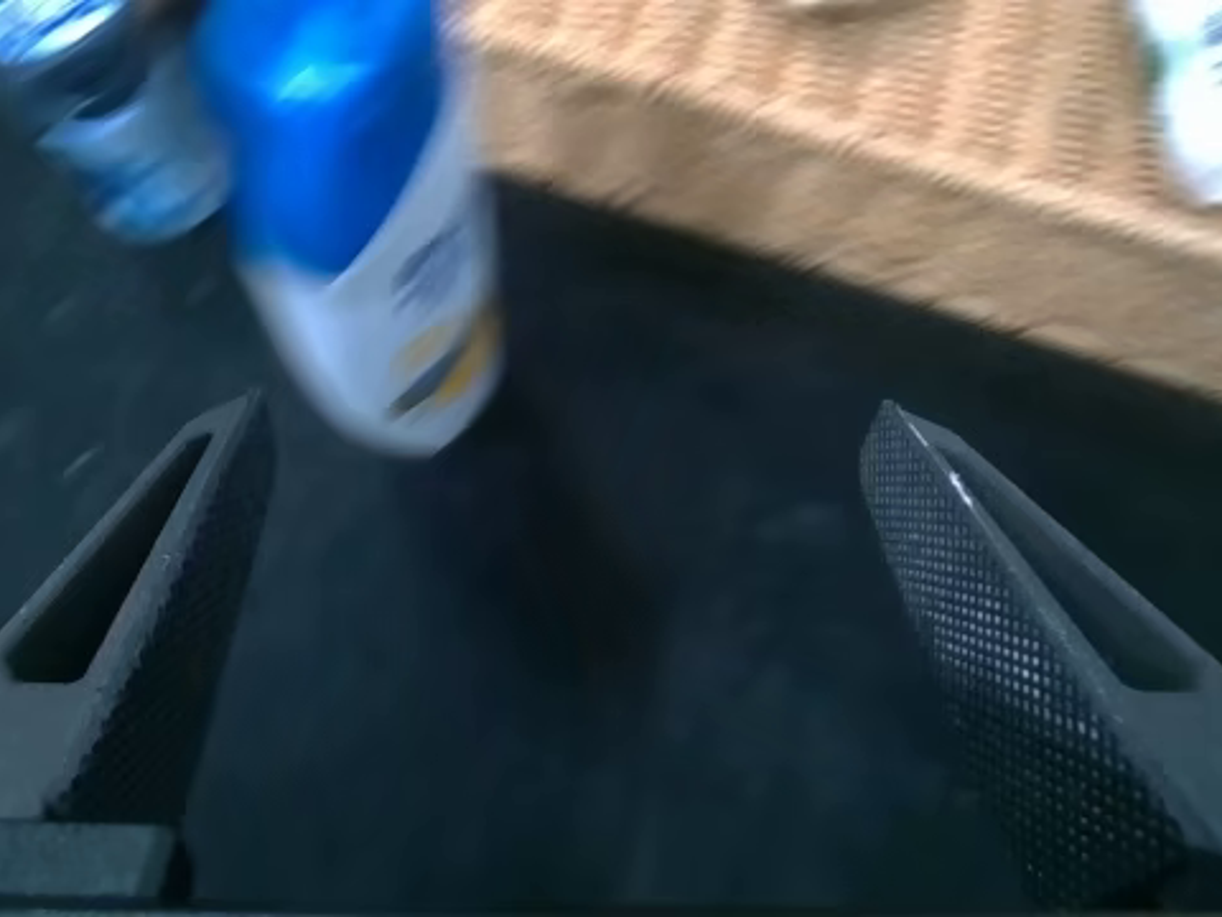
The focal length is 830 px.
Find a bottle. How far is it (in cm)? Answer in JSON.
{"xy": [95, 90], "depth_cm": 22.7}
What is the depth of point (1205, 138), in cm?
24.6
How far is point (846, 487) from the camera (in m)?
0.259
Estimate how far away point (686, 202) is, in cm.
27.5
